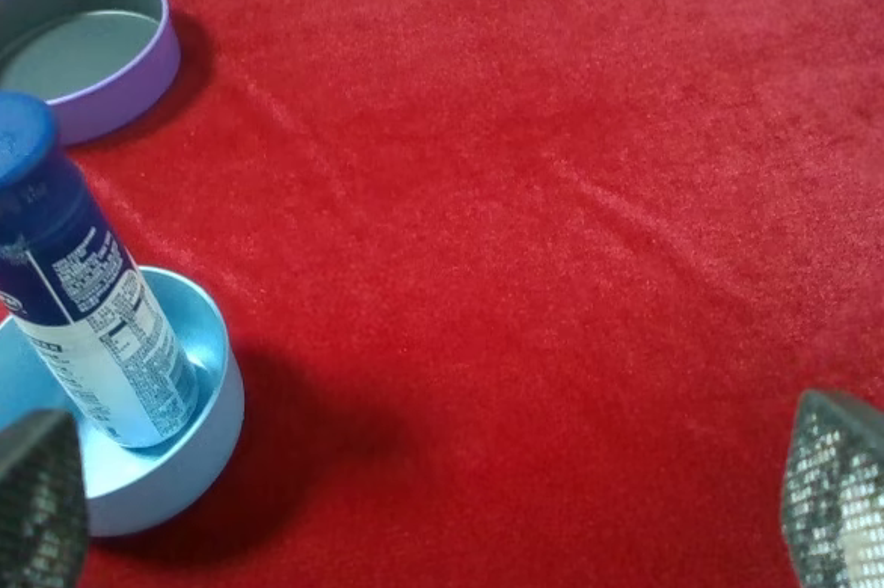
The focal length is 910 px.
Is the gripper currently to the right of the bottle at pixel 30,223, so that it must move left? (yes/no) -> yes
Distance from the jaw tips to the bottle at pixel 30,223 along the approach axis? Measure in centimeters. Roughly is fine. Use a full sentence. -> Looking down the gripper's axis, the fingertips are behind the bottle at pixel 30,223 by 18 cm.
